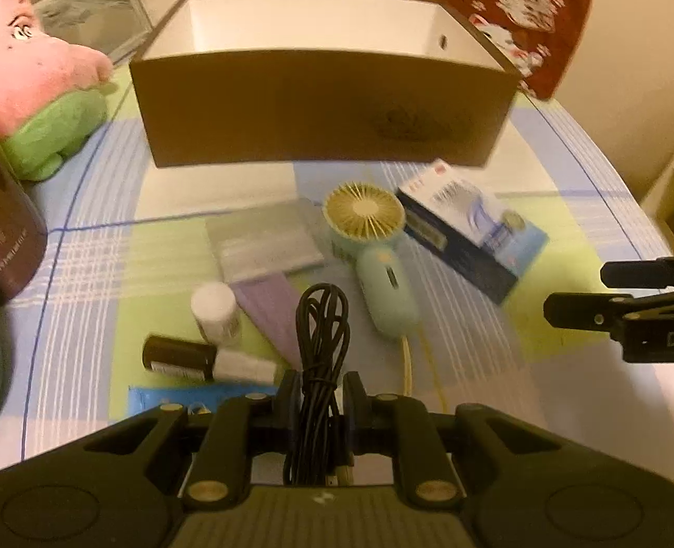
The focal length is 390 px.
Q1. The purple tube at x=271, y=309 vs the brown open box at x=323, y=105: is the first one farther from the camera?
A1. No.

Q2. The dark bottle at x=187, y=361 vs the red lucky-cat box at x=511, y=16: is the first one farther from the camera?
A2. No.

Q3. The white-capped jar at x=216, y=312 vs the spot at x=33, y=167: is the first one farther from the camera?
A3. No.

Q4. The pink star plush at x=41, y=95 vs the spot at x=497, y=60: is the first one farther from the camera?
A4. No.

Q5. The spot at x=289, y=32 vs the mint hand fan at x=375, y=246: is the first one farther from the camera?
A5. Yes.

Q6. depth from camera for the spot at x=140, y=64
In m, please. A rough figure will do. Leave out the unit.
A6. 0.25

